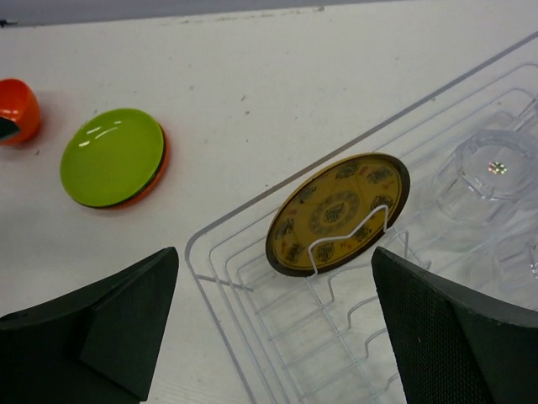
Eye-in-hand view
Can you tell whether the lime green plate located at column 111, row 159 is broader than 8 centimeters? yes
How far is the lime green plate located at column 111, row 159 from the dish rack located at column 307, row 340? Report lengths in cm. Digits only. 35.6
